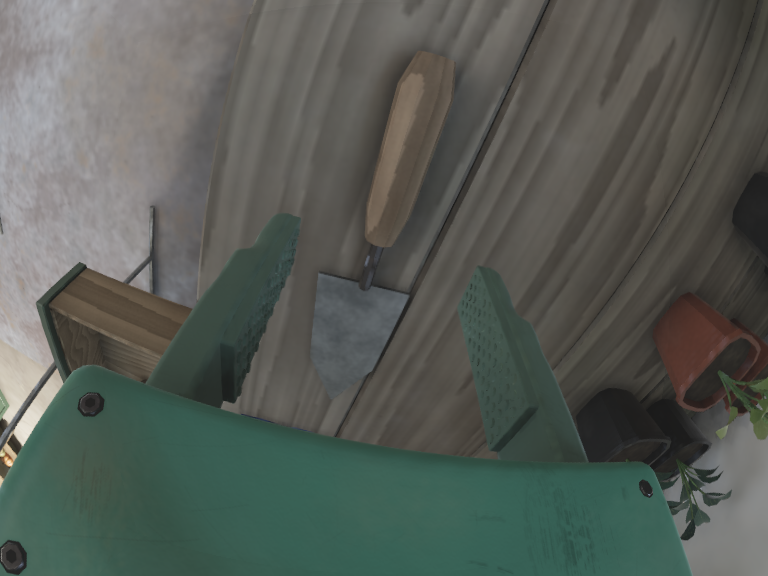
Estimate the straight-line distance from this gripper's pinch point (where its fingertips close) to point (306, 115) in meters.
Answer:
0.105

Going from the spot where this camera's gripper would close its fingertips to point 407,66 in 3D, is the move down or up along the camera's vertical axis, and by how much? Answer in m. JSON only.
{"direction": "up", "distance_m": 0.107}

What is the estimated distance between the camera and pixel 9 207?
42.21 inches

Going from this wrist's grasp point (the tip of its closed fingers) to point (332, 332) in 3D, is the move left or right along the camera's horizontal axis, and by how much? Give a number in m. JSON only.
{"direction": "left", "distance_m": 0.039}

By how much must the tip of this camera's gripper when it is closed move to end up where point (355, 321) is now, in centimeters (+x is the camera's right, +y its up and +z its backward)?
(-2.1, -3.7, -11.8)

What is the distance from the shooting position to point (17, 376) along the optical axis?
73.04 inches

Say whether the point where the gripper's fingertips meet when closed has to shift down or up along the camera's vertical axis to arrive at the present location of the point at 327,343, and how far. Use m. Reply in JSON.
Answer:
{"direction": "down", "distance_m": 0.055}

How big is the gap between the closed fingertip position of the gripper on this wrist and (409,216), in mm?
67

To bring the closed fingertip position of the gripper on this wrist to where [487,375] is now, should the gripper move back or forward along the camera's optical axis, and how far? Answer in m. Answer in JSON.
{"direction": "back", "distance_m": 0.039}

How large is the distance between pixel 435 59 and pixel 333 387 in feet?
0.853

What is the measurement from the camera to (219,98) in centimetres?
91.8

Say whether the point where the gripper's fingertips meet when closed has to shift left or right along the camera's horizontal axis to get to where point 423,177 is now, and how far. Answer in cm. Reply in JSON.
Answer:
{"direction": "right", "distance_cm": 2.1}

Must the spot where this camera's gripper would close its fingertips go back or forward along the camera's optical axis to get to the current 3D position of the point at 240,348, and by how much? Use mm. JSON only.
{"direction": "back", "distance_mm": 71}

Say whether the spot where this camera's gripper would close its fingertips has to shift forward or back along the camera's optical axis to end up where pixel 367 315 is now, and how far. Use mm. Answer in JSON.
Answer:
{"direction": "forward", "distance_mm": 115}

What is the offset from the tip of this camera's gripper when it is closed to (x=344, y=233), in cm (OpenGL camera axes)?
(-2.5, 2.2, -8.3)

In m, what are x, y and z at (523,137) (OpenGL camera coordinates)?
(0.082, 0.088, -0.190)

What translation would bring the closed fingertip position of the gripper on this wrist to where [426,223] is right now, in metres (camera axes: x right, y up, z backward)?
(0.026, 0.028, -0.078)

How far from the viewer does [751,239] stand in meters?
0.181
